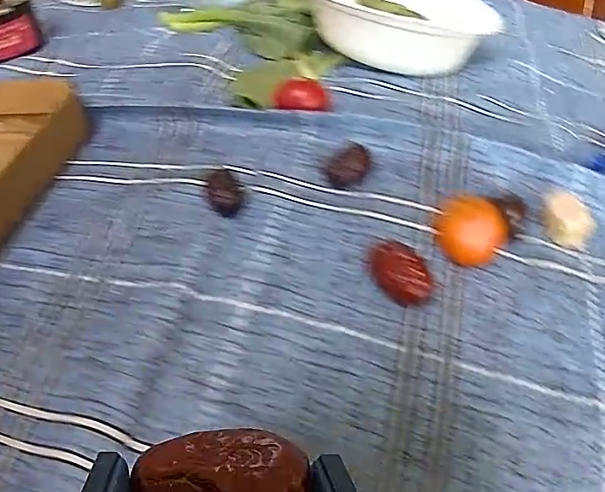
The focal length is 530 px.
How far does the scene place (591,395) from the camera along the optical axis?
187 mm

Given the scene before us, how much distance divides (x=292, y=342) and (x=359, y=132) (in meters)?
0.139

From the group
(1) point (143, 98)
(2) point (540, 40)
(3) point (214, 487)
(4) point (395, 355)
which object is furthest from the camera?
(2) point (540, 40)

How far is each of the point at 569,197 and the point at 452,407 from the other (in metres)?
0.137

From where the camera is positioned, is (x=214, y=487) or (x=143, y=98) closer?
(x=214, y=487)

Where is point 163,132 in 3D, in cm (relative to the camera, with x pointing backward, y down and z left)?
(-30.9, -7.1, 8.2)

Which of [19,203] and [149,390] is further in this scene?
[19,203]

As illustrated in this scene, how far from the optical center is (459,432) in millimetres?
176

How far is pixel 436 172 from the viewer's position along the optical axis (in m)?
0.281

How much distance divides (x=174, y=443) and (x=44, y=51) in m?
0.446

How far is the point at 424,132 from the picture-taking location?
0.283 meters

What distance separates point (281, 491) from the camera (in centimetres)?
9.7

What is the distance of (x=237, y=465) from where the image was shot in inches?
3.91

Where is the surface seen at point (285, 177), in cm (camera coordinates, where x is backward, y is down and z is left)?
(-27.4, -3.6, 0.8)

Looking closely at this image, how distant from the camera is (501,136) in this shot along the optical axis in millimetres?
312

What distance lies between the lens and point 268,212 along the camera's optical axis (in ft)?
0.831

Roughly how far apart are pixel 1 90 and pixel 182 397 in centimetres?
24.7

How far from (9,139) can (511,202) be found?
30.8cm

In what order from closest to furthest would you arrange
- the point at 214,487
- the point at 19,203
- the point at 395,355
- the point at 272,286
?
1. the point at 214,487
2. the point at 395,355
3. the point at 272,286
4. the point at 19,203

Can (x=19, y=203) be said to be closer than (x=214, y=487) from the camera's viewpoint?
No

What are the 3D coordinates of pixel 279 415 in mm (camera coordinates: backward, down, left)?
(-179, 60, 8)

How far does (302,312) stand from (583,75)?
353 millimetres

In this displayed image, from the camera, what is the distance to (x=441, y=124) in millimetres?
317
